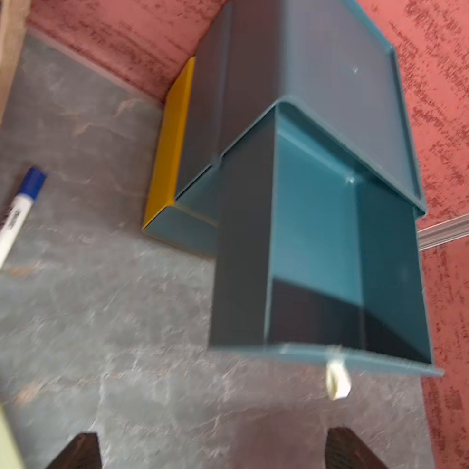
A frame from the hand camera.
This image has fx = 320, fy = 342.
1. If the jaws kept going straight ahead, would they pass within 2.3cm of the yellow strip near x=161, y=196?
No
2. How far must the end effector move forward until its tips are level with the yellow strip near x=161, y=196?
26.6cm
